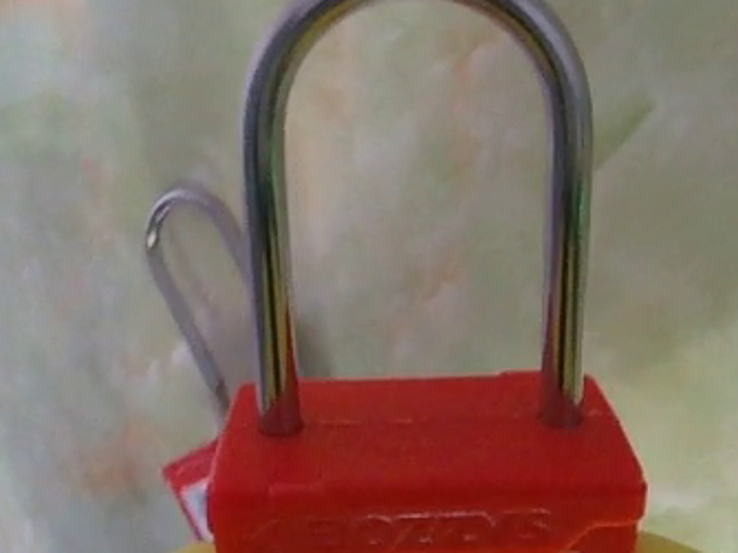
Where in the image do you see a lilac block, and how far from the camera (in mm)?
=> Lilac block not found
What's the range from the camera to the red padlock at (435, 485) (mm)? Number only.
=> 72
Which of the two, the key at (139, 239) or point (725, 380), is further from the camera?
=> Not visible
